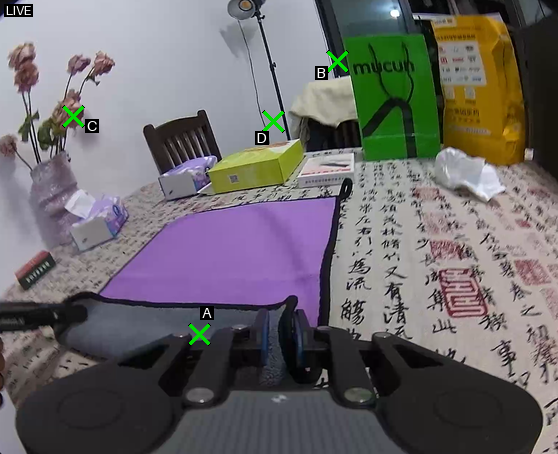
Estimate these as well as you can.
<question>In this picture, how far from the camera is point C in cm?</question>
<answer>44.0</answer>
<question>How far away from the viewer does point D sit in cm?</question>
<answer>174.3</answer>
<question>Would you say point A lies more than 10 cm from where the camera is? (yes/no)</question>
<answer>Yes.</answer>
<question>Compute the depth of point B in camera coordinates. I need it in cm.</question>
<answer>165.5</answer>
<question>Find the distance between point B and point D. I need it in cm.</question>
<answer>67.5</answer>
